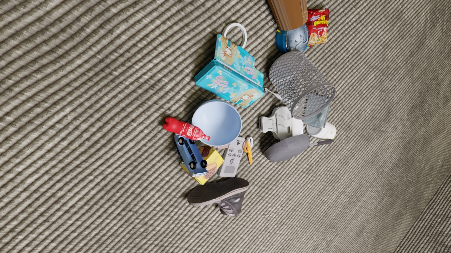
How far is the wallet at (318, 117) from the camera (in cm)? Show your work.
Edge pixels: (303, 122), (329, 105)
Actual size across the view ≈ 12.6 cm
Apparent size = √((329 - 303)² + (122 - 105)²) = 31 px
Focal length ≈ 320 px
Depth = focal length · actual size / apparent size = 320 · 12.6 / 31 = 130.1 cm
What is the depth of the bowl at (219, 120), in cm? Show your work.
Edge pixels: (191, 123), (241, 123)
Actual size across the view ≈ 15.5 cm
Apparent size = 241 - 191 = 50 px
Depth = focal length · actual size / apparent size = 320 · 15.5 / 50 = 99.2 cm
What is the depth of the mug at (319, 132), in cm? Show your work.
Edge pixels: (306, 131), (336, 130)
Actual size across the view ≈ 12.4 cm
Apparent size = √((336 - 306)² + (131 - 130)²) = 30 px
Depth = focal length · actual size / apparent size = 320 · 12.4 / 30 = 132.3 cm
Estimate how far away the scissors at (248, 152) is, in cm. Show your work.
Edge pixels: (250, 136), (249, 164)
Actual size across the view ≈ 10.1 cm
Apparent size = √((250 - 249)² + (164 - 136)²) = 28 px
Depth = focal length · actual size / apparent size = 320 · 10.1 / 28 = 115.4 cm
